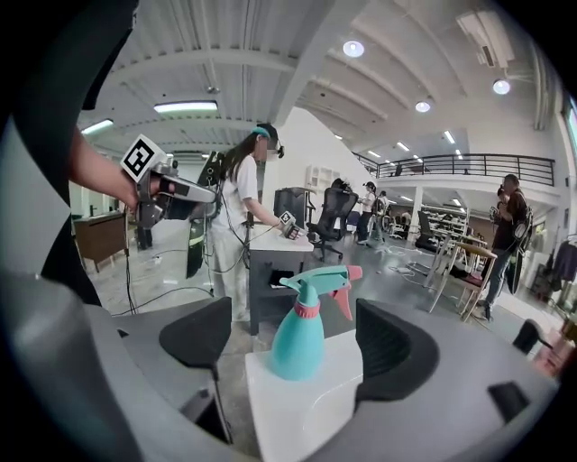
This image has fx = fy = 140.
What's the camera depth reading for point (392, 265)? Round it. Write numbers in words. -> seven feet
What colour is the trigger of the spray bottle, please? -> The trigger is a pinkish red.
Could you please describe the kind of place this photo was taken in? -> It was taken in a large, bright indoor workspace with a high white ceiling, a railed upper level, and several people and chairs.
Pick the farther one: the bottle @ (300, 329) or point (187, 129). -> point (187, 129)
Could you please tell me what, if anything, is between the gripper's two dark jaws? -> A spray bottle is standing between the two jaws, though it doesn't look firmly gripped.
